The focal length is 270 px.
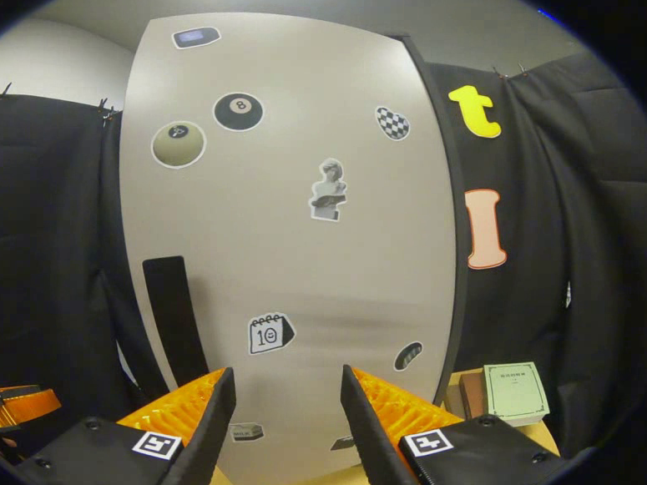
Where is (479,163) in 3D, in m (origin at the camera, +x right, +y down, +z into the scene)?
(0.227, -0.130, 0.320)

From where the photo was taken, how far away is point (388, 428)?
73mm

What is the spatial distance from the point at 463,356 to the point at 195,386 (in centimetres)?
37.5

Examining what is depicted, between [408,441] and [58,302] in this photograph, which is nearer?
[408,441]

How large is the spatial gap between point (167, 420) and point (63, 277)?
350 millimetres

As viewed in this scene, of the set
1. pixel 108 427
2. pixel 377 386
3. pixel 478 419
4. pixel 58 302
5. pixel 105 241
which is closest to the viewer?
pixel 108 427

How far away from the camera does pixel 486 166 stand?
319 millimetres

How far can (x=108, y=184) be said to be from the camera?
12.64 inches

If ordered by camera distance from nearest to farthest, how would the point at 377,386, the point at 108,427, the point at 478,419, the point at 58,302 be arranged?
the point at 108,427 < the point at 478,419 < the point at 377,386 < the point at 58,302

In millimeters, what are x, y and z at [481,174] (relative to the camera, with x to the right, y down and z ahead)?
(226, -110, 320)

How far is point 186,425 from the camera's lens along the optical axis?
6.7 centimetres

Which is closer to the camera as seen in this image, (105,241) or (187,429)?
(187,429)

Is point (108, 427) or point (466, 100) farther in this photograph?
point (466, 100)

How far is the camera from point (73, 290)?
0.250 metres

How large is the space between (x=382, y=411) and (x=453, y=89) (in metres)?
0.465

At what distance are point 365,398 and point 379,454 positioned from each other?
1.44 inches

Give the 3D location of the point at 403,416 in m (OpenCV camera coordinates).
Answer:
(0.035, 0.076, 0.080)

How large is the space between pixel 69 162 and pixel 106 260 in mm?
186

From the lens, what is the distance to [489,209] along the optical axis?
1.049ft

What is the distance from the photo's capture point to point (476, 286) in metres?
0.324

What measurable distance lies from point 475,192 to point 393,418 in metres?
0.340

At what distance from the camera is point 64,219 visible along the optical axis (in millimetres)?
239

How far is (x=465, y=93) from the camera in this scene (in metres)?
0.320
